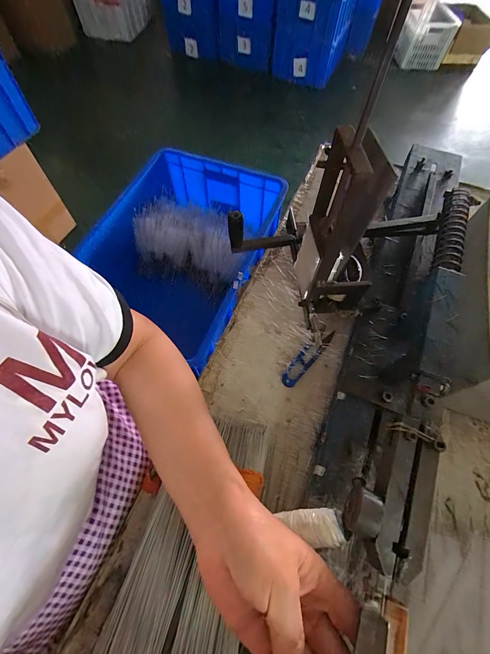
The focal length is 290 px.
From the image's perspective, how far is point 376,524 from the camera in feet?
0.72

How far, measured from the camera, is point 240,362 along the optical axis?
43.4 cm

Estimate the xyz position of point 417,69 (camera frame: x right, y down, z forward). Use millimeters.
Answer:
(1001, -1497, 1703)

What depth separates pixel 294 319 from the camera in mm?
465

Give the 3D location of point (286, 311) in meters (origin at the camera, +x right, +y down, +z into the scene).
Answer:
(0.067, -0.025, 0.472)

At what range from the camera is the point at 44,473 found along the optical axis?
0.690ft

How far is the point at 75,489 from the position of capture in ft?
0.80

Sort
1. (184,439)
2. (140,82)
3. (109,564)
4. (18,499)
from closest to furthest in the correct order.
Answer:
(18,499) → (184,439) → (109,564) → (140,82)

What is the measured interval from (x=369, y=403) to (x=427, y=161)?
1.594ft

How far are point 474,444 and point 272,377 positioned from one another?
27.6 cm

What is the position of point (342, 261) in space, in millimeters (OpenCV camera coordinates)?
(109, -73, 325)

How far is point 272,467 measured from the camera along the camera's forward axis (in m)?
0.37

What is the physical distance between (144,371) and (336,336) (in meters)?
0.29

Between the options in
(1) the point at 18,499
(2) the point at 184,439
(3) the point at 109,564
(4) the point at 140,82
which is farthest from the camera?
(4) the point at 140,82

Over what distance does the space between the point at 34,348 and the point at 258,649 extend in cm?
25.8

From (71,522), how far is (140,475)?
0.12 metres

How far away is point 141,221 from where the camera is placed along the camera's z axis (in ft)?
2.73

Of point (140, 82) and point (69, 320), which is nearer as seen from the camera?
point (69, 320)

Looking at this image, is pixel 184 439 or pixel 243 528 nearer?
pixel 243 528

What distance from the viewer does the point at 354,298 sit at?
0.39 meters

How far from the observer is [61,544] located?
244 mm

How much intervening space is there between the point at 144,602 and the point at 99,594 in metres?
0.07

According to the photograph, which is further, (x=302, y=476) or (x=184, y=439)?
(x=302, y=476)
